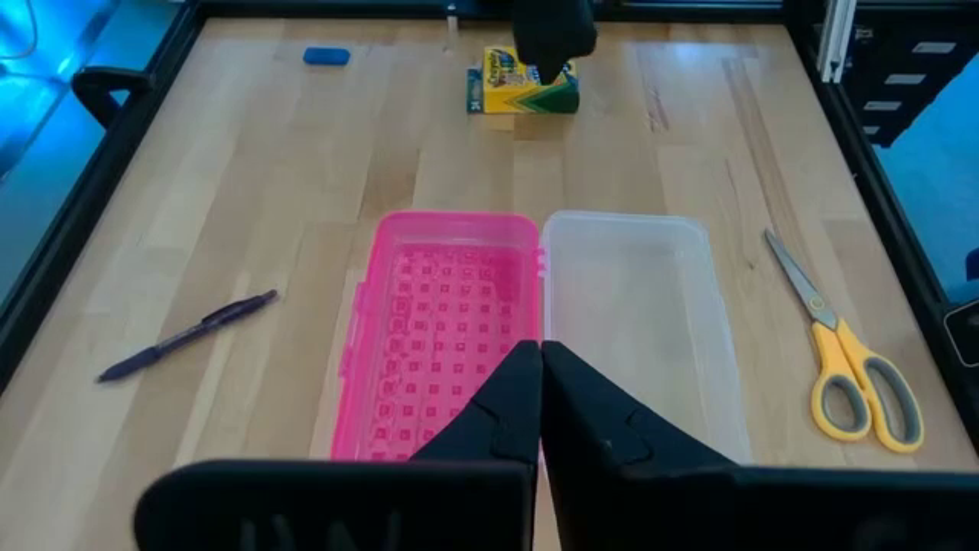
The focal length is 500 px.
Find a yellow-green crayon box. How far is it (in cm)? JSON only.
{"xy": [511, 92], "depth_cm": 50.2}
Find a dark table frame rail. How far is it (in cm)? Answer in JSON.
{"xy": [63, 245], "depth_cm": 42.5}
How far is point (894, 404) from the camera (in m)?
0.367
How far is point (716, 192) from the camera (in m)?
0.468
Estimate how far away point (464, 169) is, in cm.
48.5
